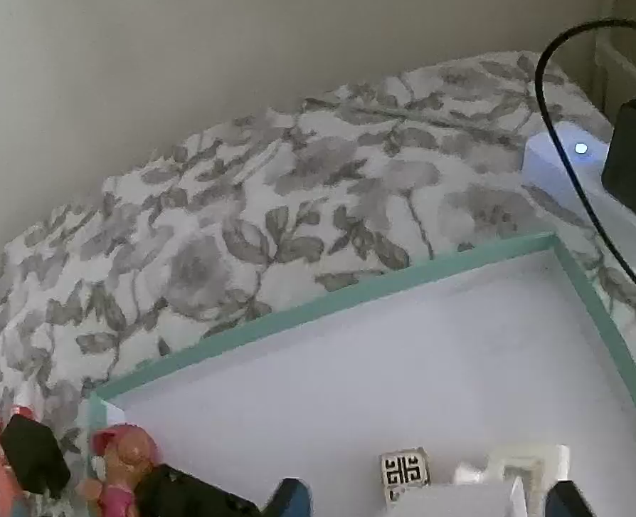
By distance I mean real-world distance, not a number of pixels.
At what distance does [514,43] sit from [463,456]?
1.467 feet

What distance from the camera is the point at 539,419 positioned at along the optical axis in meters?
0.174

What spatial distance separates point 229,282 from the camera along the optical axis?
0.294 m

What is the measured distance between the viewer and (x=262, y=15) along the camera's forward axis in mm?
407

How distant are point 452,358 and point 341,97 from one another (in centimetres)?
29.1

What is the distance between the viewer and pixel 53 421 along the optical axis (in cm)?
28.3

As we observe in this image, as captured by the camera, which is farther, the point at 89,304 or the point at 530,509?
the point at 89,304

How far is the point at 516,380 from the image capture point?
7.48 inches

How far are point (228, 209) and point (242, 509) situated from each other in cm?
23.1

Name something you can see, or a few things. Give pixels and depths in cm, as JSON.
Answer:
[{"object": "white power strip", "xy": [601, 196], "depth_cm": 21.8}]

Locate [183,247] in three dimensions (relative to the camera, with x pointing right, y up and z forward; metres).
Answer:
(-0.105, 0.013, 0.334)

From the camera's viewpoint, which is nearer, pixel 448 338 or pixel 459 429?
pixel 459 429

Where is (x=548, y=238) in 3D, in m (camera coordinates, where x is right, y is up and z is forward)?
(0.118, 0.015, 0.207)

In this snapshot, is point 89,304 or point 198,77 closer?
point 89,304

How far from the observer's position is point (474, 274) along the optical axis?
22.2 centimetres

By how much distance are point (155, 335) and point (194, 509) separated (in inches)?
5.42

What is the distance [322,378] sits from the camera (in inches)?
8.84

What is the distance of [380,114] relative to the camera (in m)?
0.370
